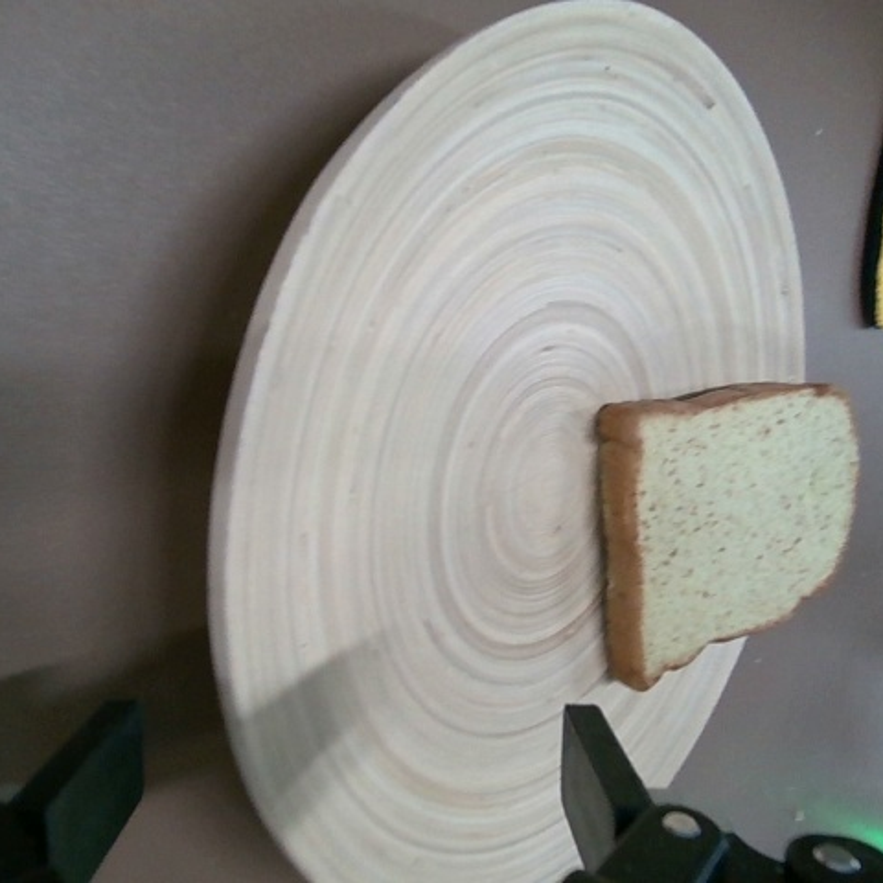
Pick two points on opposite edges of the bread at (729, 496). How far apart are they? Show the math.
Real span ≈ 10.7 cm
Opposite edges: (724, 388), (737, 635)
Apparent span = sqrt((737 - 724)^2 + (635 - 388)^2) = 247 px
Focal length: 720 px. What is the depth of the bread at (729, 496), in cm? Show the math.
Depth = focal length * real span / apparent span = 720 * 10.7 / 247 = 31.2 cm
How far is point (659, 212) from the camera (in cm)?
25.7
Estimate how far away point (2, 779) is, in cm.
15.9
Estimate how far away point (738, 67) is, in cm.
32.9
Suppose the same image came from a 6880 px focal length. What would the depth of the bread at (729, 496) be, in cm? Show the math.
Depth = focal length * real span / apparent span = 6880 * 10.7 / 247 = 298.0 cm
